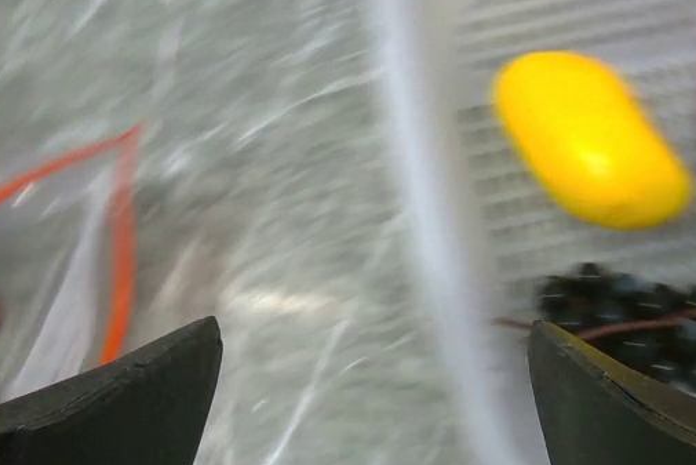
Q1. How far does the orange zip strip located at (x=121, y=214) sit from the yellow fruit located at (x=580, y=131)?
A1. The distance of the yellow fruit located at (x=580, y=131) from the orange zip strip located at (x=121, y=214) is about 27.3 cm.

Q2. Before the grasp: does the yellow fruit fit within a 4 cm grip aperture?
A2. No.

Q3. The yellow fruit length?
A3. A ruler laid along the yellow fruit would read about 10.9 cm.

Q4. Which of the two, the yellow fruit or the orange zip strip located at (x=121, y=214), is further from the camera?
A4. Comparing the orange zip strip located at (x=121, y=214) and the yellow fruit, the more distant object is the orange zip strip.

